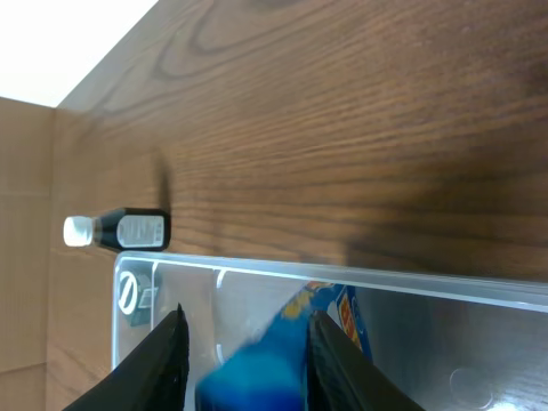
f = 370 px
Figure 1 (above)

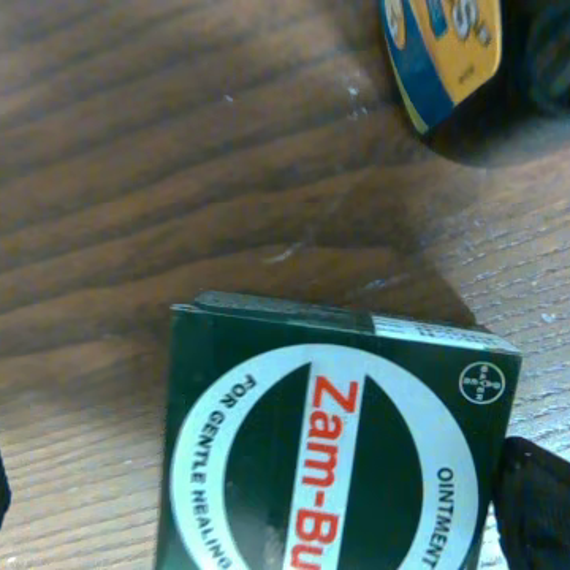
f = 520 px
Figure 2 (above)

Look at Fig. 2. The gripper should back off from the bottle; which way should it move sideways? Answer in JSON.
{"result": "left"}

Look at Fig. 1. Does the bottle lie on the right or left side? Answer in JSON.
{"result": "left"}

